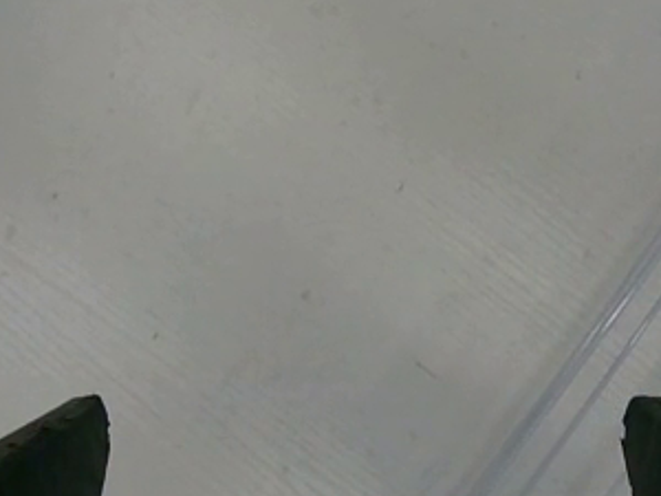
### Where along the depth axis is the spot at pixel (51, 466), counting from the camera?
12.5 cm from the camera.

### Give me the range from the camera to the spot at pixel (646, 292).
The depth is 37.0 cm.

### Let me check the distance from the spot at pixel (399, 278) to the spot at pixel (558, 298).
Looks like 7.0 cm.

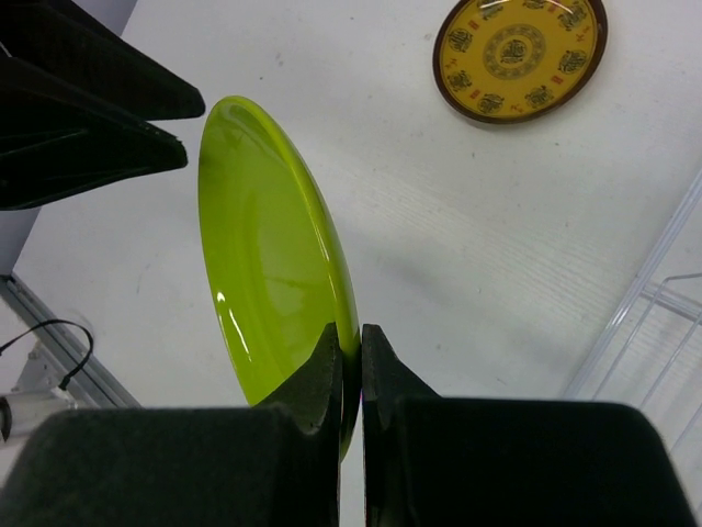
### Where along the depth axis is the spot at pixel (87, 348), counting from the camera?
58.8 cm from the camera.

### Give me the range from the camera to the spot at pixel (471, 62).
The depth is 41.6 cm.

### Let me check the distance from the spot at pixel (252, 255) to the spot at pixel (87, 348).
Looks like 51.0 cm.

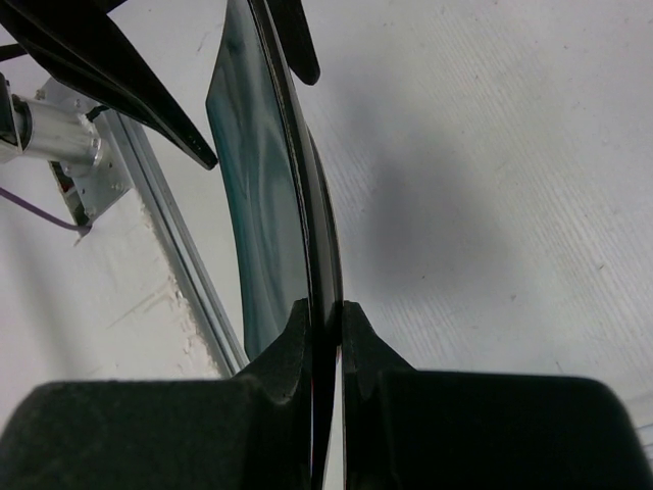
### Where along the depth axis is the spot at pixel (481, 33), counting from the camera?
31.4 cm from the camera.

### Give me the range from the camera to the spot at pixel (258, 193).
The depth is 17.2 cm.

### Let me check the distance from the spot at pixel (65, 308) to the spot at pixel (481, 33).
Looks like 58.8 cm.

